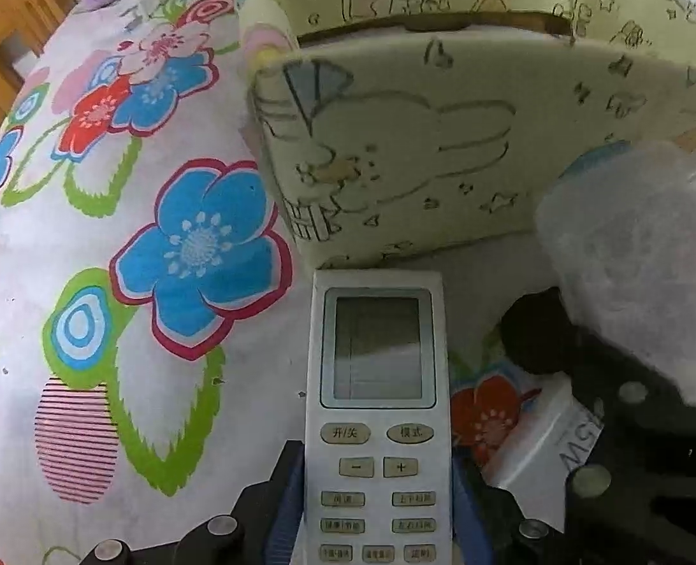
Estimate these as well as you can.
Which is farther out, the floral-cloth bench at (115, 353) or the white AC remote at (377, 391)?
The floral-cloth bench.
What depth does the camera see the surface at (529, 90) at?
Roughly 2.8 inches.
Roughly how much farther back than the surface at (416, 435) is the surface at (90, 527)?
Roughly 0.9 inches.
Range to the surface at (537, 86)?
Roughly 2.8 inches.
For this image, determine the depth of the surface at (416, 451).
Roughly 3.8 inches.
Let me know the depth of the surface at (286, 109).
Roughly 2.7 inches.
